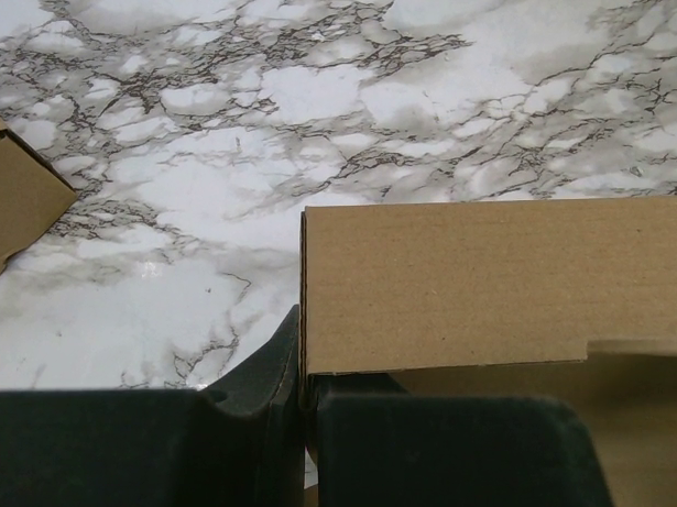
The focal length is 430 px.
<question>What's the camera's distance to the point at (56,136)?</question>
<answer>241 millimeters</answer>
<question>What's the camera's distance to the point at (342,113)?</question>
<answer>243 millimeters</answer>
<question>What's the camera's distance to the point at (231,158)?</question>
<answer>233 millimeters</answer>
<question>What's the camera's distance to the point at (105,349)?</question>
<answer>198 millimeters</answer>
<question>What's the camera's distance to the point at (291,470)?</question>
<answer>68 millimeters</answer>
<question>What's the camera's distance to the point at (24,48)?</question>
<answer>265 millimeters</answer>
